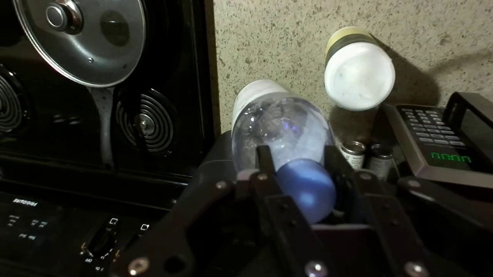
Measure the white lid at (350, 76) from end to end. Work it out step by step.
True size ≈ 8.3 cm
Endpoints: (324, 76), (394, 76)
Size in pixels = 394 - 324 = 70 px
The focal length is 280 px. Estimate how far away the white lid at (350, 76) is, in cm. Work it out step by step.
Distance = focal length * true size / size in pixels = 280 * 8.3 / 70 = 33.2 cm
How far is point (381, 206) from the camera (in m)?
0.10
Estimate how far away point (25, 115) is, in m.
0.74
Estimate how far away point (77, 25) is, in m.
0.47
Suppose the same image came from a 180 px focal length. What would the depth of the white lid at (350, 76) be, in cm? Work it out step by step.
Distance = focal length * true size / size in pixels = 180 * 8.3 / 70 = 21.3 cm
